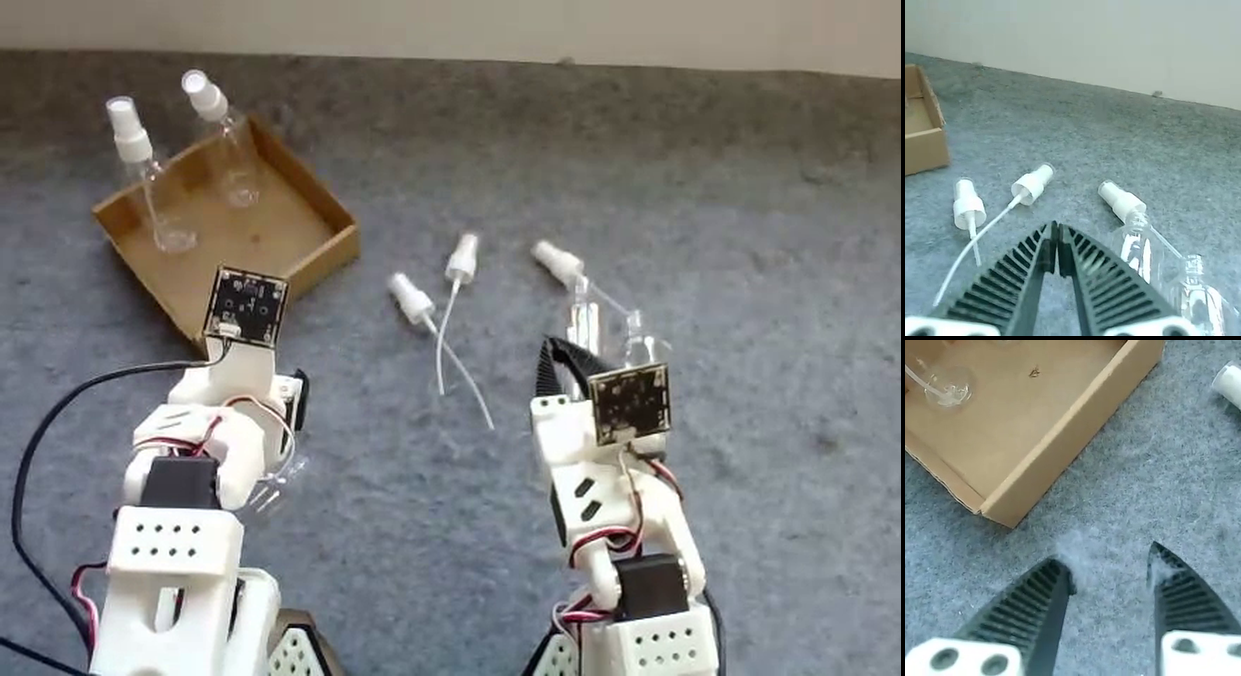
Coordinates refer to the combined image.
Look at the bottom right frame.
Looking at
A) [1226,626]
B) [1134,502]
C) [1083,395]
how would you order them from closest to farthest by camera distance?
[1226,626] < [1083,395] < [1134,502]

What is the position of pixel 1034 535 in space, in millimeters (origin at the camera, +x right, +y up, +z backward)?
(-24, -18, -202)

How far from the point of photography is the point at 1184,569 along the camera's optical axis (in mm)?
111

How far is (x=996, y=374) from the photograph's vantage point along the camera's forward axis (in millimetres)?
244

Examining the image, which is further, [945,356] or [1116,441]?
[945,356]

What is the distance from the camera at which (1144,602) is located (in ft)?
0.57

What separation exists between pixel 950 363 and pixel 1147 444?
17.1 centimetres

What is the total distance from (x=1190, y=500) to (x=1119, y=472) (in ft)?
0.15

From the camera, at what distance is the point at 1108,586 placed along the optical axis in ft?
0.60

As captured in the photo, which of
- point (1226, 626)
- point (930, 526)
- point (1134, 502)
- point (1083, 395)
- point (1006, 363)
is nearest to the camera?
point (1226, 626)

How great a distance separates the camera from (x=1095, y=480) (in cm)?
20.3

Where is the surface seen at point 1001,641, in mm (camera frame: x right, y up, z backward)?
(-19, -35, -85)

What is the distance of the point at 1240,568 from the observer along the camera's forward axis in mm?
169

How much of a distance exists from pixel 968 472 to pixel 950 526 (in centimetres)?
3.9

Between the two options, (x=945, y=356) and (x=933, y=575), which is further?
(x=945, y=356)

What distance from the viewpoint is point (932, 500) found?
22.7cm

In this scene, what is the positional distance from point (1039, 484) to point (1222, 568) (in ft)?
0.38

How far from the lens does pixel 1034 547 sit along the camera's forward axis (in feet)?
0.65

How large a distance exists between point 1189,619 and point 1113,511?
0.357 feet

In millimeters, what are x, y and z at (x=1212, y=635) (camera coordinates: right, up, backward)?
(35, -32, -78)

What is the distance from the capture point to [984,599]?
198 mm

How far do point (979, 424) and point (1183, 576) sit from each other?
0.19 metres
